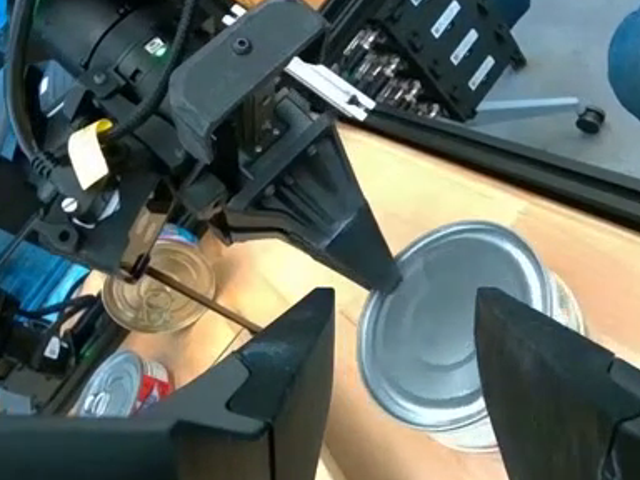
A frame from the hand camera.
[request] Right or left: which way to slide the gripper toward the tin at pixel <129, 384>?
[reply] left
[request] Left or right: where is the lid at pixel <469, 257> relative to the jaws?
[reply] right
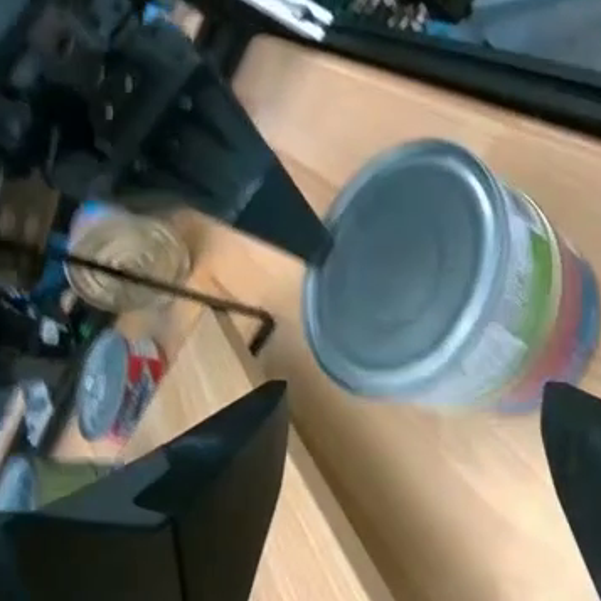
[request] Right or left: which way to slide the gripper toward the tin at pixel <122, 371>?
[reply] left
